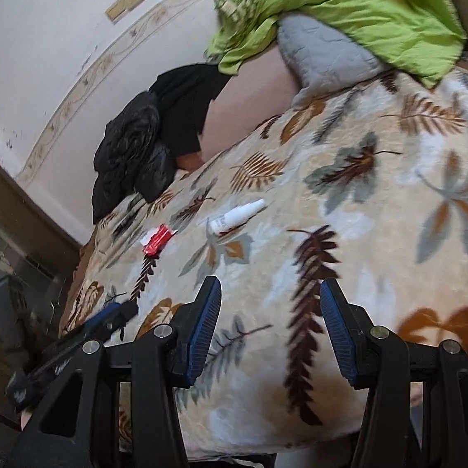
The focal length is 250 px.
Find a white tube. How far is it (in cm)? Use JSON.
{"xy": [235, 216], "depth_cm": 41.0}
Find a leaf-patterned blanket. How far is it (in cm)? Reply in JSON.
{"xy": [377, 196], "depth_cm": 29.4}
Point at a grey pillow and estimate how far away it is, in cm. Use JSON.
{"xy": [324, 52], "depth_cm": 51.5}
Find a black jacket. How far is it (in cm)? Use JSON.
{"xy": [142, 147], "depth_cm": 70.7}
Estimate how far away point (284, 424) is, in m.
0.19
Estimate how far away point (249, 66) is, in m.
0.67
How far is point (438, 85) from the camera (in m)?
0.37
